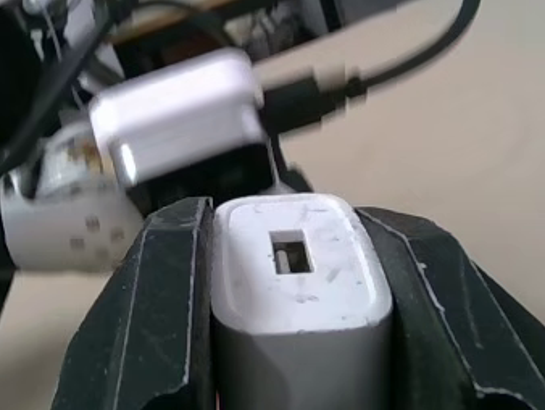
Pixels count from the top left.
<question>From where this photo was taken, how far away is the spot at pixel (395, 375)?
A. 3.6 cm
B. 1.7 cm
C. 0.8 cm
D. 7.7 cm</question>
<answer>D.</answer>
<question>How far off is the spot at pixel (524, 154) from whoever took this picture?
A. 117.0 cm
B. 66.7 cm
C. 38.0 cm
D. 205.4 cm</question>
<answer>C.</answer>
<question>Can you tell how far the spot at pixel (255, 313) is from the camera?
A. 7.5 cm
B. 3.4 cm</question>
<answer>A.</answer>
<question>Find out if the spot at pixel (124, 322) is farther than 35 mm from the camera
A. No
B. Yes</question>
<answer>B.</answer>
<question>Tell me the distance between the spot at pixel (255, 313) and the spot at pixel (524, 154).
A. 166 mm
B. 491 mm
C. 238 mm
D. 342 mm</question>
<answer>D.</answer>
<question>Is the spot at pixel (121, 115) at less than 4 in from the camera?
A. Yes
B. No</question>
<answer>B.</answer>
